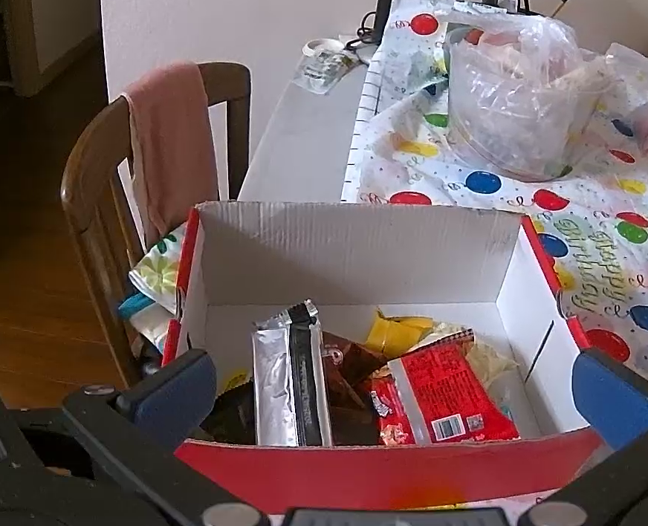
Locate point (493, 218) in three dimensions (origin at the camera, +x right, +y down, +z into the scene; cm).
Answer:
(14.3, -3.7, 45.6)

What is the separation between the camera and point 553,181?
0.69 metres

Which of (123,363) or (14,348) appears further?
(14,348)

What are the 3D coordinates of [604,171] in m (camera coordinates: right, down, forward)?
(0.407, -0.131, 0.729)

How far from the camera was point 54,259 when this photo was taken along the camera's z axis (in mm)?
1608

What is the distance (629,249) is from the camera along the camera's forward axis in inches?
23.31

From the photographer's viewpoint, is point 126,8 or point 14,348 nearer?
point 126,8

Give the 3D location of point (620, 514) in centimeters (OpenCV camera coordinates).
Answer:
(3.6, 3.3, 5.8)

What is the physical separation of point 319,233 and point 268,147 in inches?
11.73

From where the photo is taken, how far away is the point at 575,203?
65.7cm

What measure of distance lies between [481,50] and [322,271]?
404mm

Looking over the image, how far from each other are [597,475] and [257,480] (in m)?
0.27

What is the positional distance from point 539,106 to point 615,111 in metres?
0.35

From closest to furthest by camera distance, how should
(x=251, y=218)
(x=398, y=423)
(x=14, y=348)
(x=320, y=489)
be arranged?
(x=320, y=489) < (x=398, y=423) < (x=251, y=218) < (x=14, y=348)

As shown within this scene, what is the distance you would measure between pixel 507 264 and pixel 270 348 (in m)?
0.24

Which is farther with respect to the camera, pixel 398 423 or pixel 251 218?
pixel 251 218

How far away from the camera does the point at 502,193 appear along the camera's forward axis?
0.66 m

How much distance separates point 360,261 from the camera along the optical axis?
1.569 ft

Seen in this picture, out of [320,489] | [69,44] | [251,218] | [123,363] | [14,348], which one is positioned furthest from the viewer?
[69,44]

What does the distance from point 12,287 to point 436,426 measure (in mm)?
1546

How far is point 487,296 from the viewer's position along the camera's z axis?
514 millimetres

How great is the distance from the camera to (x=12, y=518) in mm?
58

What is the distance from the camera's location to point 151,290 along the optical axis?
0.80 metres
